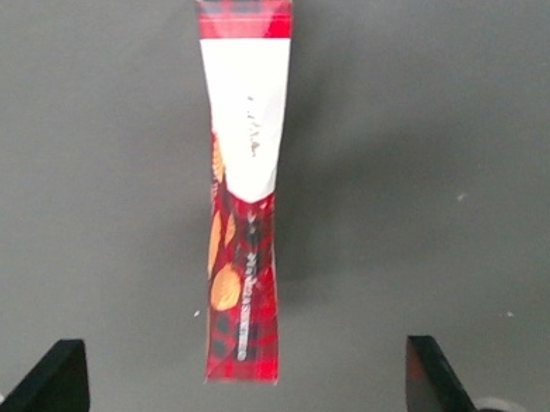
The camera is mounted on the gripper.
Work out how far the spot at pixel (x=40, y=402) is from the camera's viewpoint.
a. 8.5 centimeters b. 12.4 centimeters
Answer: b
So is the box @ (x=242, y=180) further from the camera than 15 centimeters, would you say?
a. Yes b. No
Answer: a
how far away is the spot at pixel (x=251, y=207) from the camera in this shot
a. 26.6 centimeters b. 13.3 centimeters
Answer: a
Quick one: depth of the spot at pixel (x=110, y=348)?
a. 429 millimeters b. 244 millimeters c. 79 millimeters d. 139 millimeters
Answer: a
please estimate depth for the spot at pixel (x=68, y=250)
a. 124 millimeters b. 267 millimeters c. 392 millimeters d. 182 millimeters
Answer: c
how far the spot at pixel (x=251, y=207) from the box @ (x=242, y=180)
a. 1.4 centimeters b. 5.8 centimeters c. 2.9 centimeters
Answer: a
